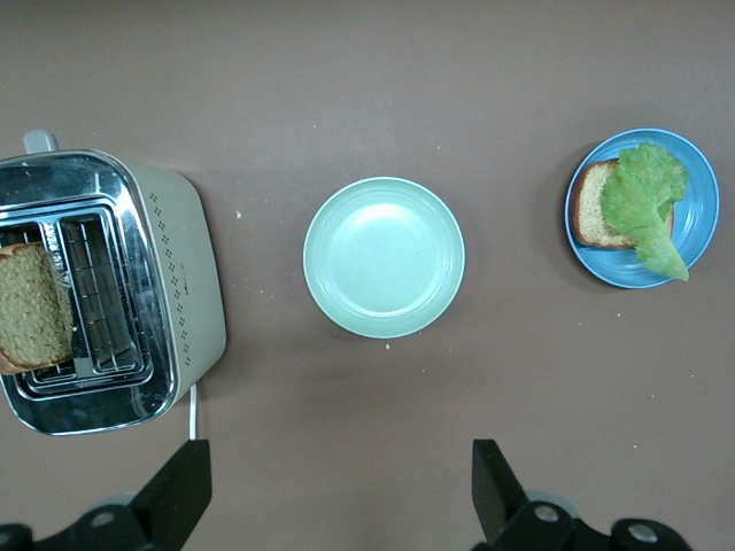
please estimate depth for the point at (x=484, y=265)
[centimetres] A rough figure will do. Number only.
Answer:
58
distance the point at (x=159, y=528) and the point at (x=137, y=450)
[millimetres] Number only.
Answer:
562
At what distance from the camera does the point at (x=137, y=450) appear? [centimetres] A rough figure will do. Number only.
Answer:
59
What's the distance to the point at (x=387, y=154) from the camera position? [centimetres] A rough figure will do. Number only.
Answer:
55
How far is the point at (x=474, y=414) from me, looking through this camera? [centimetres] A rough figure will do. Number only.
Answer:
60
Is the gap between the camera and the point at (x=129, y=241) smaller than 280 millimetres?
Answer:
nope
